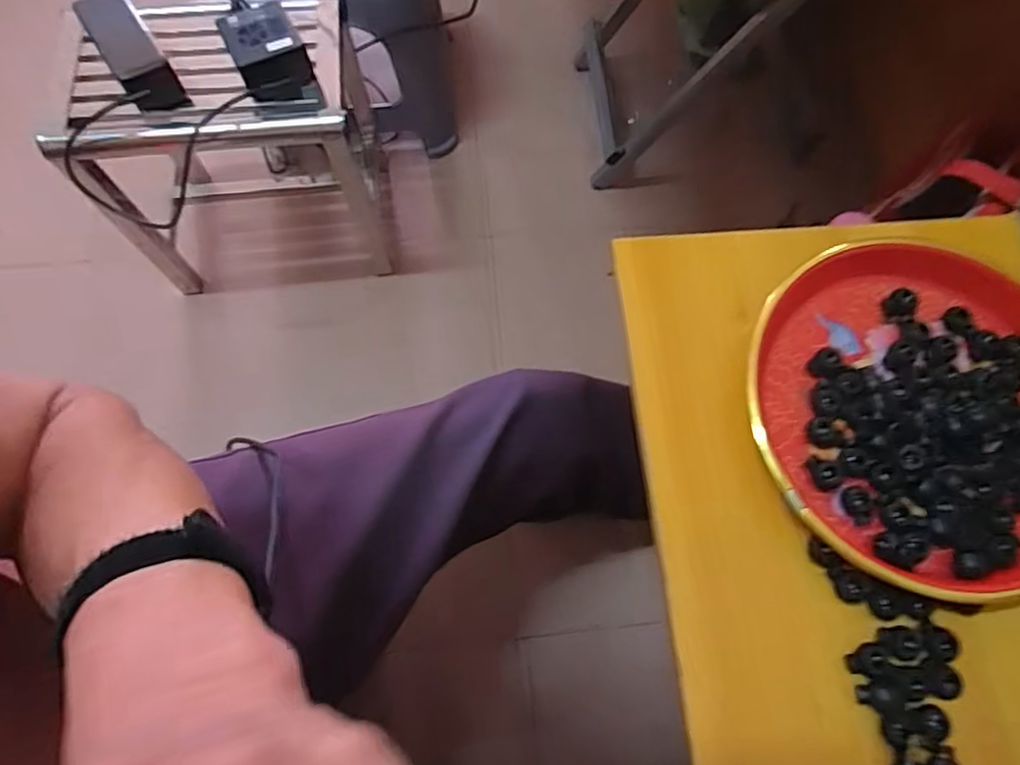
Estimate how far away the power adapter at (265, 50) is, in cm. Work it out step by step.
Endpoints: (249, 5), (296, 100)
Real size ≈ 11.8 cm
Size in the image = √((296 - 249)² + (100 - 5)²) = 106 px
Focal length ≈ 640 px
Depth = focal length × real size / size in the image = 640 × 11.8 / 106 = 71.2 cm
